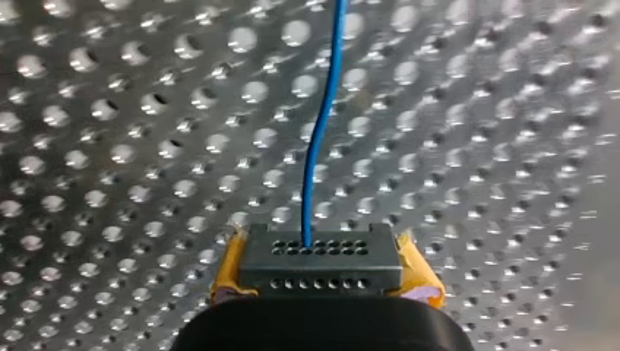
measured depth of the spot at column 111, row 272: 22.2 cm.
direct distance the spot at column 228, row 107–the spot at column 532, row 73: 12.0 cm.
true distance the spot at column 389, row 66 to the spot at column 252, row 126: 6.0 cm.
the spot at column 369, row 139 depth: 18.6 cm.
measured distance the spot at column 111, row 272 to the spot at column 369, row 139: 14.4 cm.
